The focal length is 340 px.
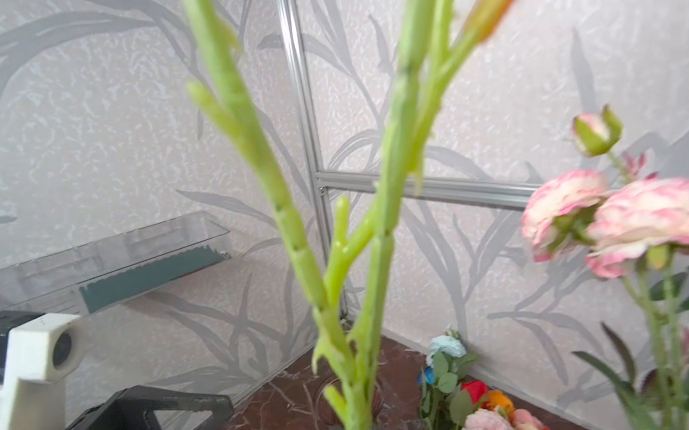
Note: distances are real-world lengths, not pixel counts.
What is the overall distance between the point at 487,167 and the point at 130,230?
66.2 centimetres

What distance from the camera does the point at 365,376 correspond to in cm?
6.6

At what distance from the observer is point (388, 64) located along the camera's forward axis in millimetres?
677

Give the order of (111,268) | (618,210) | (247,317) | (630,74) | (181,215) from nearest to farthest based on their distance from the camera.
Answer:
(618,210)
(630,74)
(111,268)
(181,215)
(247,317)

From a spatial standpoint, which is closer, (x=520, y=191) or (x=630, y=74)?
(x=630, y=74)

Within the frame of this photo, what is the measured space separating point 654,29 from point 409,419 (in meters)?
0.656

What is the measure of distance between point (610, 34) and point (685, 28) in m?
0.070

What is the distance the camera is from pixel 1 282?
20.84 inches

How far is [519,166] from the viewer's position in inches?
21.89

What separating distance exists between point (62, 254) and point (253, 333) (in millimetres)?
423

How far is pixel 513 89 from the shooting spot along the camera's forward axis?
533 mm

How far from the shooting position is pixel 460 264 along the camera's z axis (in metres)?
0.689

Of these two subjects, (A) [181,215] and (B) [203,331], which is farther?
(B) [203,331]

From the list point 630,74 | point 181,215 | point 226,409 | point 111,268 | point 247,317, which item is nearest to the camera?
point 226,409

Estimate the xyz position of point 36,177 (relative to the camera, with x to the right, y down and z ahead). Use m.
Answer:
(-0.484, -0.052, 0.553)

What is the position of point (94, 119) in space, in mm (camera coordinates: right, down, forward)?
(-419, -147, 598)

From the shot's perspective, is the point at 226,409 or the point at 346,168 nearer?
the point at 226,409

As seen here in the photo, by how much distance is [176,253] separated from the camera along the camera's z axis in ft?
2.183

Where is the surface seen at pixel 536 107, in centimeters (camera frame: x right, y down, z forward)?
(28.8, -14.8, 51.7)

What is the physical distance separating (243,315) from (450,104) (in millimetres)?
636

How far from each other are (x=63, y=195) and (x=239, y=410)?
50.7cm

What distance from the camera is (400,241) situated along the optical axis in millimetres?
790

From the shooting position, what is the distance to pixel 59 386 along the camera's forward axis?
0.208 meters
